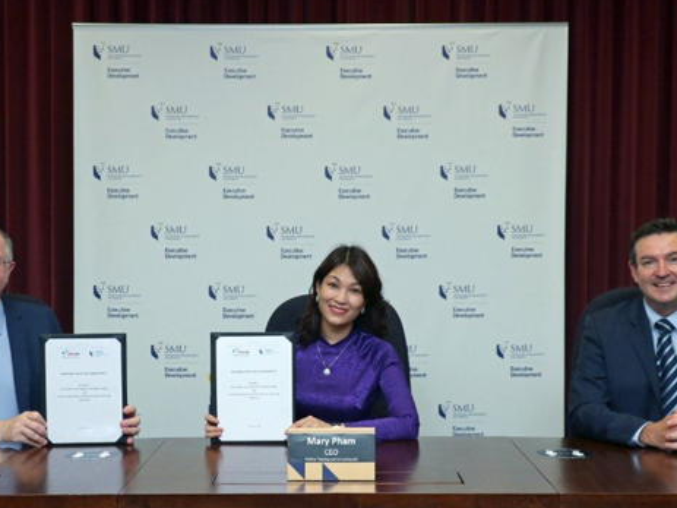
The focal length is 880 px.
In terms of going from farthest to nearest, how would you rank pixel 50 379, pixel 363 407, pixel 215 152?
1. pixel 215 152
2. pixel 363 407
3. pixel 50 379

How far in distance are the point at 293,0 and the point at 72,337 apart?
7.67ft

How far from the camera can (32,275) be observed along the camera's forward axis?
13.2ft

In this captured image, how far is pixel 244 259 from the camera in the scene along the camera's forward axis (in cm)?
384

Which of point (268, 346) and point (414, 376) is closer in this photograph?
point (268, 346)

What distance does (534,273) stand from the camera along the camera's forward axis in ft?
12.6

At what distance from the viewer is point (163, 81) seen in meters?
3.84

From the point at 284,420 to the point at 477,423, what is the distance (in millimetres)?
1743

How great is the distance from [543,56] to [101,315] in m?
2.23

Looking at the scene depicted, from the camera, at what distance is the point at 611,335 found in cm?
263

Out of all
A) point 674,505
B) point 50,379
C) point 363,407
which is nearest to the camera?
point 674,505

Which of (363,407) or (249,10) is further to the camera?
(249,10)

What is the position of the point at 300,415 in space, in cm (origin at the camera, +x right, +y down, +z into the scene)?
(-12, 51, 273)

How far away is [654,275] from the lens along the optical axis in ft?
8.33

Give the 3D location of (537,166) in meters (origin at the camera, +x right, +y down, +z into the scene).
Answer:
(0.87, -0.38, 3.87)

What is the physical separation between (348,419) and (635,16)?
99.0 inches

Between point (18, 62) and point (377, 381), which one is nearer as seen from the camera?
point (377, 381)

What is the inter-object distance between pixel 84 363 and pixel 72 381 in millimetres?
65

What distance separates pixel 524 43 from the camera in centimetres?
388

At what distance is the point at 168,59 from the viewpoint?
3.84 metres

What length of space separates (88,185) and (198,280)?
63 centimetres

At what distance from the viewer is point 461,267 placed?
12.6ft

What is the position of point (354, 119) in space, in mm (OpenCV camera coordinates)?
(69, -585, 3861)
